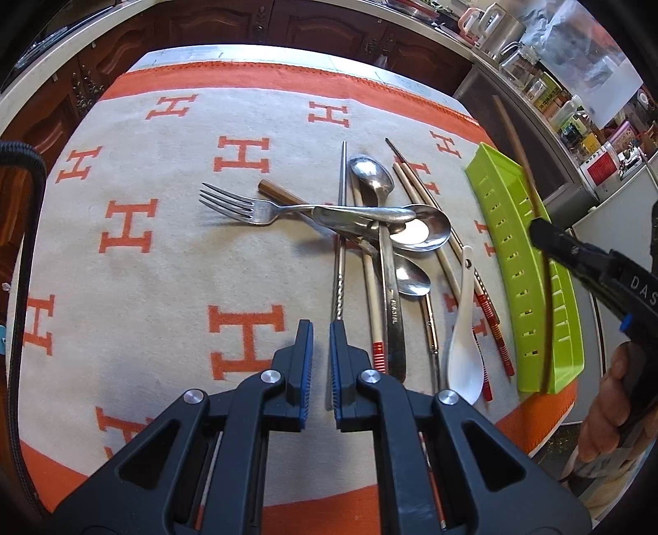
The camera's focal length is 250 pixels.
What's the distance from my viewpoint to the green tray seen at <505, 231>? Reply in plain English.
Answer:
The scene depth at the green tray seen at <505, 231> is 22.1 centimetres.
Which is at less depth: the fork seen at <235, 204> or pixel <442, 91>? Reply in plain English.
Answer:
When the fork seen at <235, 204> and pixel <442, 91> are compared by distance to the camera, the closer is the fork seen at <235, 204>.
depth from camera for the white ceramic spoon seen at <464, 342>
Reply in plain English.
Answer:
From the viewpoint of this photo, the white ceramic spoon seen at <464, 342> is 16.8 centimetres away.
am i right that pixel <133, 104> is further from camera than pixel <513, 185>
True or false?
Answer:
False.
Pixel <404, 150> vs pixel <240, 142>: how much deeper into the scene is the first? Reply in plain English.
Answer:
Pixel <404, 150> sits deeper in the scene than pixel <240, 142>, by 6.0 centimetres.
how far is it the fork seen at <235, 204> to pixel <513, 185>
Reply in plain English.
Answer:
The fork seen at <235, 204> and pixel <513, 185> are 39.1 centimetres apart.
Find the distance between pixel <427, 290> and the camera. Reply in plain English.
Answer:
Along the camera's viewing axis, pixel <427, 290> is 17.5 centimetres out.
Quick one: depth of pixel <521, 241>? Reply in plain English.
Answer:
Seen from the camera, pixel <521, 241> lies at a depth of 19.7 centimetres.
